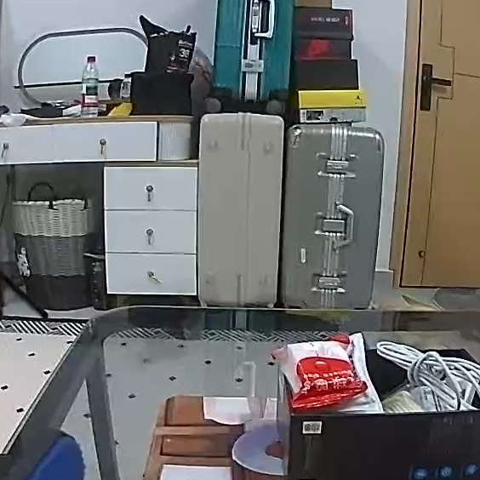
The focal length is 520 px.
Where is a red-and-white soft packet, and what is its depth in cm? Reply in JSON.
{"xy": [317, 369], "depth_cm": 37.9}
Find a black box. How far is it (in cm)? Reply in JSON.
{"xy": [337, 454], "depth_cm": 35.6}
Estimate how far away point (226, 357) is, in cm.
73.4
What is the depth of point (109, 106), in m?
1.715
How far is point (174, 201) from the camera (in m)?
1.786
